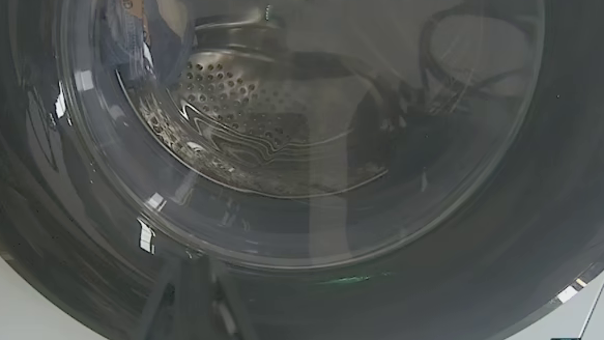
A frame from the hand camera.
distance from camera to the spot at (254, 247) in cm? Number only.
Answer: 37.1
What distance is the spot at (465, 59) from the camera at in cm? Number only.
Answer: 32.3
Along the viewing direction, how far away is the spot at (367, 324) in cm? Number only.
Answer: 36.9
From this vantage point, how far off is the spot at (366, 288) in cm? Number only.
Answer: 36.6
Estimate how far from the lens the spot at (440, 53) is. Answer in cm. Number only.
Answer: 32.7
Depth estimate for the spot at (492, 266), please. Answer in cm. Number only.
Answer: 35.0
How far does the spot at (294, 291) lie from the point of view of this shot in cm? Number only.
Answer: 36.8
